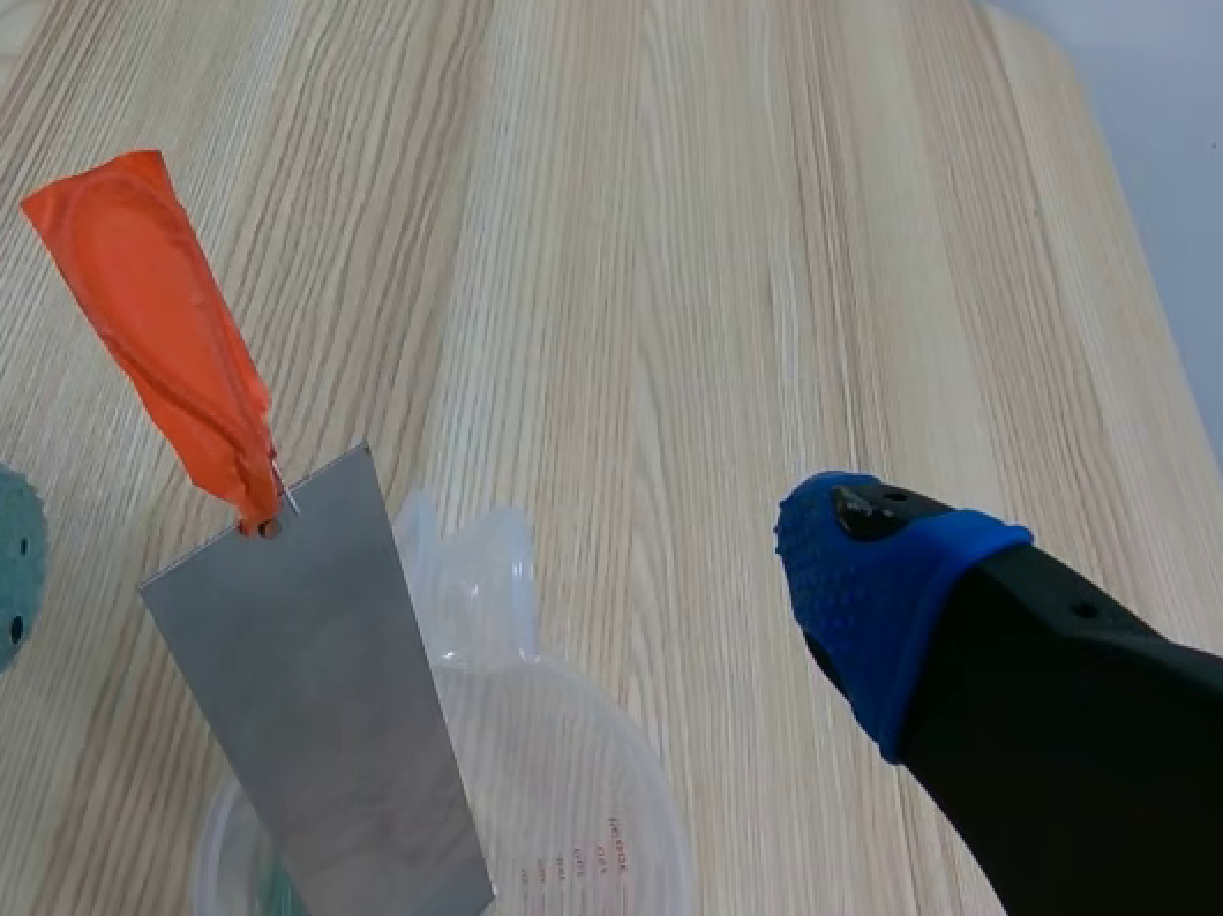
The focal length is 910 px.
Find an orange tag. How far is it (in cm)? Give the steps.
Pixel: (118, 234)
Endpoints: (87, 174), (278, 498)
Size in the image = sqrt((278 - 87)^2 + (498 - 174)^2) = 376 px
True size ≈ 5.3 cm
Depth = focal length * true size / size in the image = 910 * 5.3 / 376 = 12.8 cm
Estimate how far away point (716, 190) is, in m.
0.41
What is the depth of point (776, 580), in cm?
32.5
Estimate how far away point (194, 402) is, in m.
0.13
